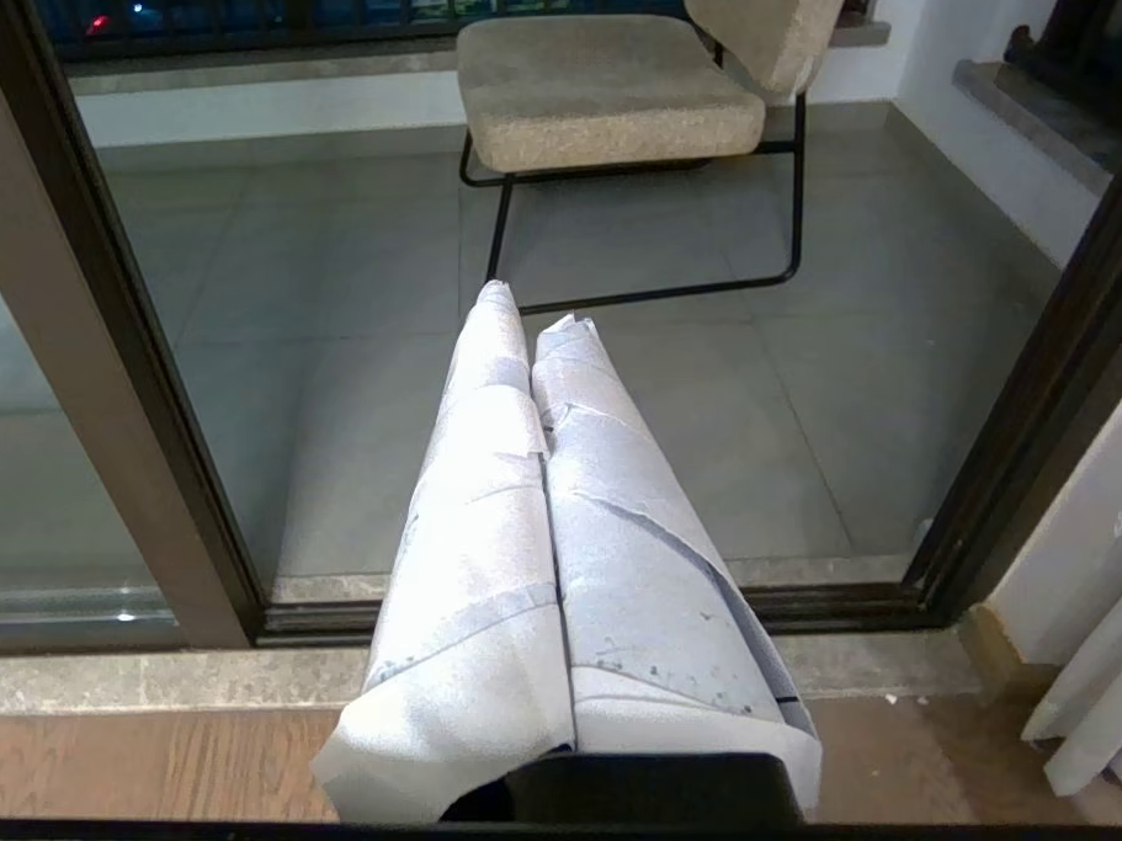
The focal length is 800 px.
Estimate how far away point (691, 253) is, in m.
1.803
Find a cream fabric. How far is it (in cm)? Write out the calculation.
Pixel: (597, 91)
Endpoints: (462, 99), (729, 78)
Size in the image = √((729 − 462)² + (99 − 78)²) = 268 px
Real size ≈ 52.1 cm
Distance from the camera = focal length × real size ÷ size in the image = 800 × 52.1 ÷ 268 = 155.5 cm
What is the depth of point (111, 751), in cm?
101.5
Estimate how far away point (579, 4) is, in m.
2.134
